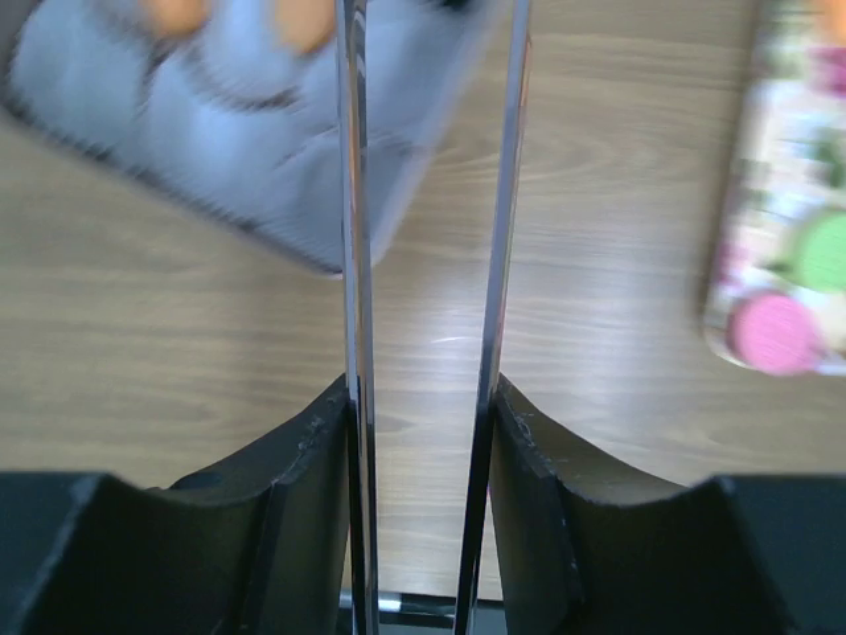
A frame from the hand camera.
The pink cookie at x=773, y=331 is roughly 5 cm across.
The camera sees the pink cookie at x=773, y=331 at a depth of 29 cm.
